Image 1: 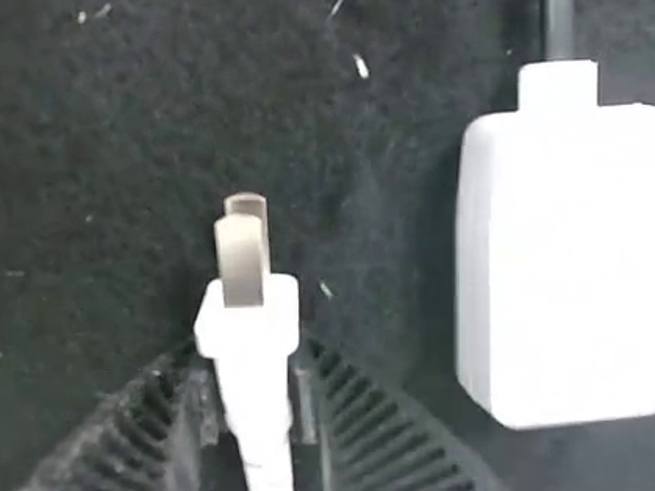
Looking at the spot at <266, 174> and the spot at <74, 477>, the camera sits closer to the spot at <74, 477>.
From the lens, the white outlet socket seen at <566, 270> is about 0.109 meters away.
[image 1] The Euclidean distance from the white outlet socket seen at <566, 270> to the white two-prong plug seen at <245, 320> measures 0.049 meters.
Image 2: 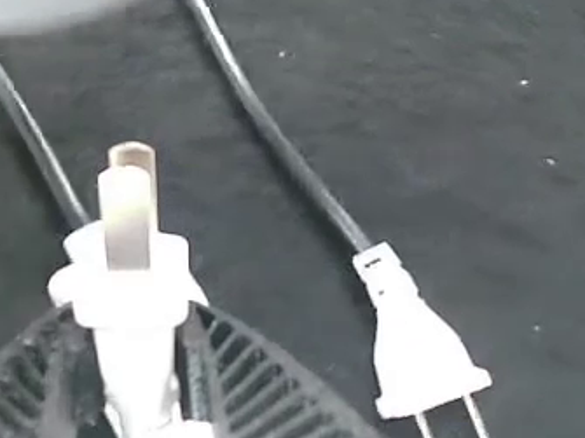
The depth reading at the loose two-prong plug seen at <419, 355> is 0.186 meters.
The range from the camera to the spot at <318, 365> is 0.188 meters.
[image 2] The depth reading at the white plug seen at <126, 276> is 0.117 meters.
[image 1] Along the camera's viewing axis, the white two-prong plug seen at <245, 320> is 0.108 meters out.
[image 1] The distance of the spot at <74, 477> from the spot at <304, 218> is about 0.054 meters.
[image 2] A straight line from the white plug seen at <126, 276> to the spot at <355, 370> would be 0.087 meters long.
